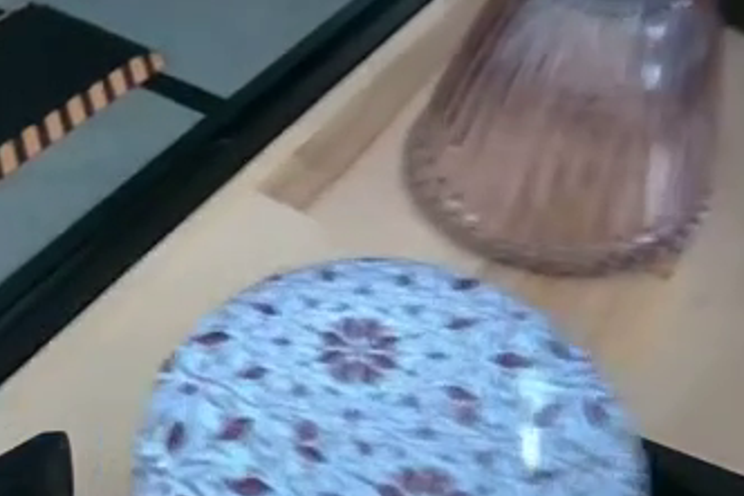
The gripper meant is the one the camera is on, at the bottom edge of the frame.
Q: How far do I need to slide sideways to line up with the pink patterned holder at x=388, y=463? (Unit: meters)
A: About 0.002 m to the right.
Q: I'd like the distance from the camera to the pink patterned holder at x=388, y=463. (Unit: meters)
A: 0.084 m.
Q: Report the pink patterned holder at x=388, y=463's offset above or below the gripper's aim line in the gripper's frame. (Unit: meters)
A: Nudge it 0.014 m up.
